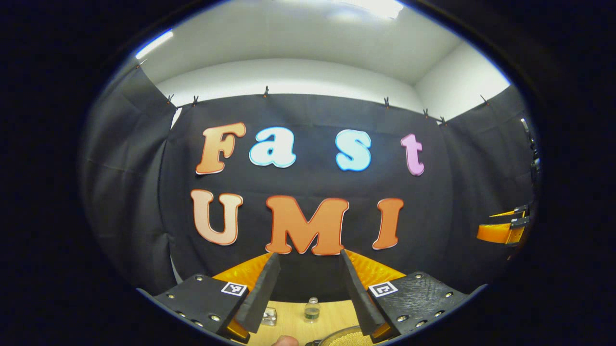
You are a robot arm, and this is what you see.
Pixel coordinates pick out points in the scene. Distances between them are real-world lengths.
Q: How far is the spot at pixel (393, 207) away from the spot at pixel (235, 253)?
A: 28.6 inches
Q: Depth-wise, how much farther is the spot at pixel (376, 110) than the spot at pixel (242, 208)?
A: 6.4 inches
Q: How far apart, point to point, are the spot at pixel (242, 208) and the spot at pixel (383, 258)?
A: 26.9 inches
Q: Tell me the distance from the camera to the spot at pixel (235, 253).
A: 21.1 inches
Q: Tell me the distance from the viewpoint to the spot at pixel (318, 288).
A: 20.6 inches
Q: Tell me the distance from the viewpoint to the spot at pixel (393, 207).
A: 22.9 inches
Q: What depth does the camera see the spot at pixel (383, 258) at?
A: 21.9 inches
